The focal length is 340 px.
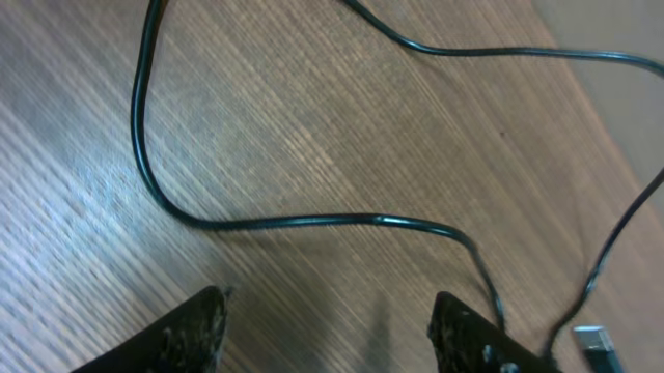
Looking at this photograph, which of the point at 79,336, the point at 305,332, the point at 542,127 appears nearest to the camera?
the point at 79,336

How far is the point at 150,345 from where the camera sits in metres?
0.06

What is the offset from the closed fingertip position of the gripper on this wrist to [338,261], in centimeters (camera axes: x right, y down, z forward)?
(0.3, -0.3, 4.5)

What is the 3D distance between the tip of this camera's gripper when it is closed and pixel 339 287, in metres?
0.04

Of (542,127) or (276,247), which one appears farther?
(542,127)

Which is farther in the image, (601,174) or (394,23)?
(601,174)

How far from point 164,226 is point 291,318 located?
0.188 feet

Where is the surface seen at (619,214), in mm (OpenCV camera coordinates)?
(203, 20, 235)

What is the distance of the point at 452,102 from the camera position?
0.19m

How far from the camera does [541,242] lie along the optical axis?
0.641ft

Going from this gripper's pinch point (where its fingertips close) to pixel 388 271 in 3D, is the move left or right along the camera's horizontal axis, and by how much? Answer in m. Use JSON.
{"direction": "right", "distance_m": 0.026}

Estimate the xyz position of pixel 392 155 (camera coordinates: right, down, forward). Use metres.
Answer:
(0.029, -0.015, 0.162)

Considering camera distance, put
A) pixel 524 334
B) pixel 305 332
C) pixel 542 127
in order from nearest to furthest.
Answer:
pixel 305 332 < pixel 524 334 < pixel 542 127

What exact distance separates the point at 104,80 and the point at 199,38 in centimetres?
3.8

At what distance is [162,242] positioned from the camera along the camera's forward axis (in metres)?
0.12

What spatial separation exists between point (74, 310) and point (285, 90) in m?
0.11

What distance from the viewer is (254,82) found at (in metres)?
0.14

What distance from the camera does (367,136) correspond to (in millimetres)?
158

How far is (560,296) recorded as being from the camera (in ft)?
0.64

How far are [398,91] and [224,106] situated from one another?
8.7cm

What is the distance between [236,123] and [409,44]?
0.338 ft

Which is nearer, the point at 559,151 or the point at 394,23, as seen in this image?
the point at 394,23

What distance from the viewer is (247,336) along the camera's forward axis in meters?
0.12

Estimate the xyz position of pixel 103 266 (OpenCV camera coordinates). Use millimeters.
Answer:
(-74, 25, 107)

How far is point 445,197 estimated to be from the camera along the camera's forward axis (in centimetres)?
17.1

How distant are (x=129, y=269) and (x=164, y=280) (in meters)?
0.01

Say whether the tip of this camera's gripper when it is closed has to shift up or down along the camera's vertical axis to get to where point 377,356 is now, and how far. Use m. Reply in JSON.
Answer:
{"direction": "down", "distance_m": 0.037}
